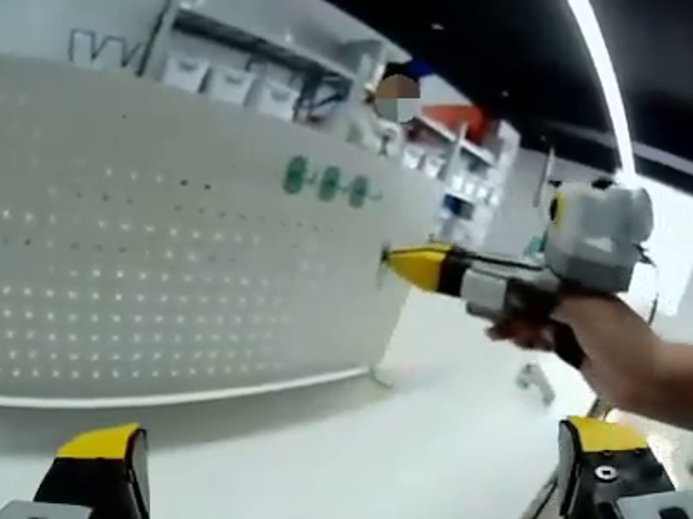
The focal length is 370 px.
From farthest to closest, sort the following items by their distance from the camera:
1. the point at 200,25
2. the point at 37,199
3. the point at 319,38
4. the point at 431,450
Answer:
1. the point at 319,38
2. the point at 200,25
3. the point at 431,450
4. the point at 37,199

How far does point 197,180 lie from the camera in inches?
13.49

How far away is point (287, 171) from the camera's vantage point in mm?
405

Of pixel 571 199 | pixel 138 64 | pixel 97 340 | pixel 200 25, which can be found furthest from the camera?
pixel 138 64

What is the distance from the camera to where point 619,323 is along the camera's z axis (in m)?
0.184

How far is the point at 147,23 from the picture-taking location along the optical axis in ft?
6.323

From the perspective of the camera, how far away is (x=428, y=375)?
721 mm

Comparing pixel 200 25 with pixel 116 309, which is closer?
pixel 116 309

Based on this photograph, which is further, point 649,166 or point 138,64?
point 649,166

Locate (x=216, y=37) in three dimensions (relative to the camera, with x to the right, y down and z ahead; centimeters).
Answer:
(-91.9, -156.3, 212.4)

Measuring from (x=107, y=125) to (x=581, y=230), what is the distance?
384 mm

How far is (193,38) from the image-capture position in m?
2.128

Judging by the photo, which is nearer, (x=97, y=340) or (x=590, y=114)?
(x=97, y=340)

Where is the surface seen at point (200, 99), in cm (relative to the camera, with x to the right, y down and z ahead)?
(-14.1, -15.5, 31.1)

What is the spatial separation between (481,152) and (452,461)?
4368 mm

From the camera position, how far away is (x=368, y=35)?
123.28 inches

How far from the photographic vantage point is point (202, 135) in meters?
0.327

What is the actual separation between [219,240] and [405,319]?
71.7 cm

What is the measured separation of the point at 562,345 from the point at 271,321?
35.4 cm

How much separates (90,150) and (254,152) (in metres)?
0.173

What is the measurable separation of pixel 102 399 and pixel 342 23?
3492 millimetres

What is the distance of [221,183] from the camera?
0.362 meters

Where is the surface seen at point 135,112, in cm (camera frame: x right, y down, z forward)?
(-19.3, -13.4, 27.6)
